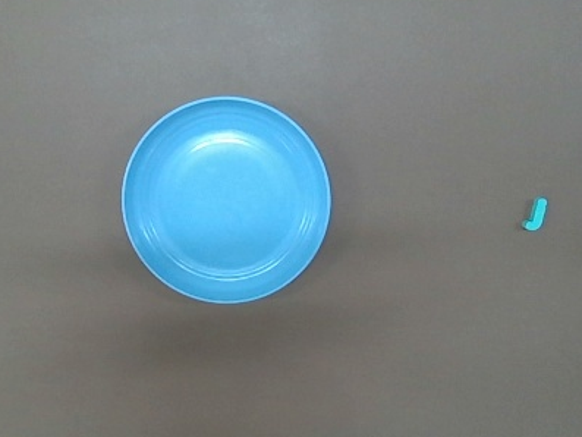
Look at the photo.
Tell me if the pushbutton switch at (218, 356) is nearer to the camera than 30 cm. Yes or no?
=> This image doesn't seem to have a pushbutton switch in it.
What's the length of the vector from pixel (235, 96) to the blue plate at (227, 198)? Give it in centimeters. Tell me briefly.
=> Close to 9.8 cm.
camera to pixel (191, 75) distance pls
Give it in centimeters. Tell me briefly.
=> I'd say 53.5 cm.
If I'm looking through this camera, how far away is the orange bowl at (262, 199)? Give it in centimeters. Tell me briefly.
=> There isn't an orange bowl in this view.
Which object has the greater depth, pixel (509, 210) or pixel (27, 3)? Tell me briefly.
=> I'd go with pixel (509, 210).
